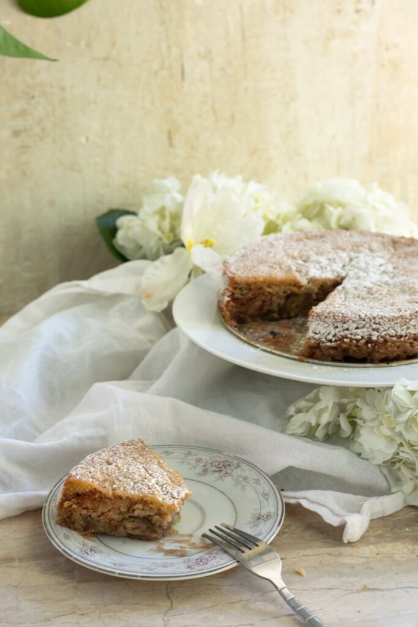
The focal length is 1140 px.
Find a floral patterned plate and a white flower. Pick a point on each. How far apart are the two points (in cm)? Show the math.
Floral patterned plate: pixel (199, 513), depth ≈ 76.8 cm
White flower: pixel (201, 240), depth ≈ 103.1 cm
Difference across the image ≈ 20.0 cm
Depth difference = 103.1 - 76.8 = 26.3 cm
Total distance = sqrt(difference across the image^2 + depth difference^2) = sqrt(20.0^2 + 26.3^2) = 33.0 cm
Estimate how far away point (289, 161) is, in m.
1.247
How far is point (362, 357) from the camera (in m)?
0.843
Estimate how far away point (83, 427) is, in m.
0.846
